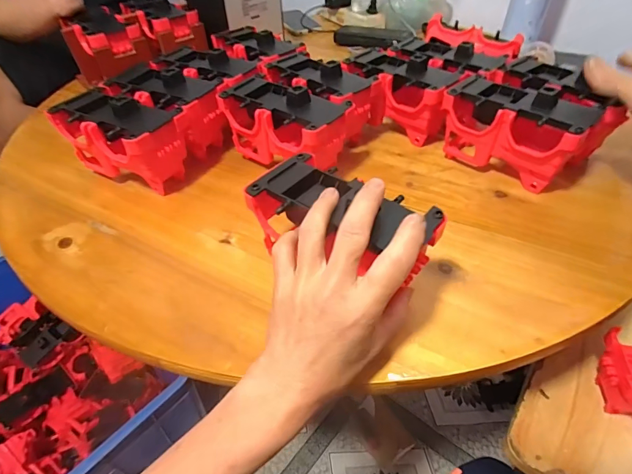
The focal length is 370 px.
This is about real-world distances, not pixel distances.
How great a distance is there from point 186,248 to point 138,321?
0.293ft

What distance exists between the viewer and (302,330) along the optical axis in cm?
24.1

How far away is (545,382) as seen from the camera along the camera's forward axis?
1.510ft

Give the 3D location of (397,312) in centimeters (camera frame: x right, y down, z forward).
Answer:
(6.1, 5.7, 28.2)

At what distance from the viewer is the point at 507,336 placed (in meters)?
0.31

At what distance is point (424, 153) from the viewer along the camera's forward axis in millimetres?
500

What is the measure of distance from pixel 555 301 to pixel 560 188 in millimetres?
171

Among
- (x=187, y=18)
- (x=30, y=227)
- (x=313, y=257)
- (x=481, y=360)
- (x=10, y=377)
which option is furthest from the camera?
(x=10, y=377)

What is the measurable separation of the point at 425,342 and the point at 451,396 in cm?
78.9

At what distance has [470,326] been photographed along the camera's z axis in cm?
31.7

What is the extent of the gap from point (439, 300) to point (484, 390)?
794mm

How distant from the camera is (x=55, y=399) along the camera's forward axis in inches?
32.56

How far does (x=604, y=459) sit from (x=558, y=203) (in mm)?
283

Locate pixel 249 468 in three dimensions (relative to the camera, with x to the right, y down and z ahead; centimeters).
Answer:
(-4.1, 14.3, 23.2)

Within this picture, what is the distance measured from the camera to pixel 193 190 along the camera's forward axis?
0.46 m

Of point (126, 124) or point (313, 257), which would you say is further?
point (126, 124)

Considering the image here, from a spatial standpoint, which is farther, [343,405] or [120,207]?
[343,405]

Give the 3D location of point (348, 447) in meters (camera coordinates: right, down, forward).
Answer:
(0.077, 0.507, 0.903)

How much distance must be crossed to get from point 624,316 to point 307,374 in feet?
1.66

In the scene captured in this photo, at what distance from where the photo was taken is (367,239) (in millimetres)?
240

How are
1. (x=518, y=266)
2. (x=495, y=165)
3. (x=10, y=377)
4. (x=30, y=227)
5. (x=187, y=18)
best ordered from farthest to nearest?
1. (x=10, y=377)
2. (x=187, y=18)
3. (x=495, y=165)
4. (x=30, y=227)
5. (x=518, y=266)

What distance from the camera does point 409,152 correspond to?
507 millimetres

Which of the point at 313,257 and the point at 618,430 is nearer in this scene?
the point at 313,257
